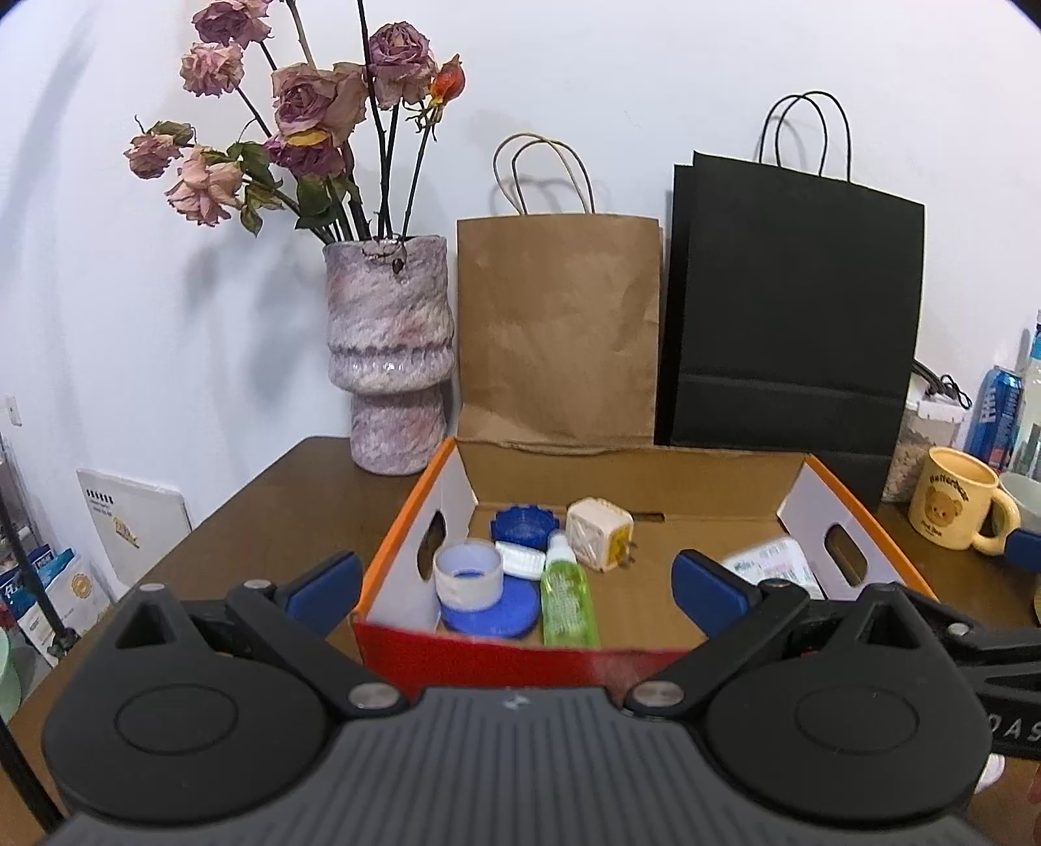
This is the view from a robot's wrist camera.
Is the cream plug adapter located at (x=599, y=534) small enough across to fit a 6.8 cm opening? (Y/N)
Y

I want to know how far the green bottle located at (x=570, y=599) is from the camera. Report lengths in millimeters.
Approximately 287 mm

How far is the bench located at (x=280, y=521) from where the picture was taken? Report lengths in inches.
Approximately 16.2 in

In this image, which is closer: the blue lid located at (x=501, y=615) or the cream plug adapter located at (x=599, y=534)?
The blue lid

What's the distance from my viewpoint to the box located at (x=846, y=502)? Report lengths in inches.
Approximately 12.5 in

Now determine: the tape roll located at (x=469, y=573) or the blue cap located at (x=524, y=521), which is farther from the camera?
The blue cap

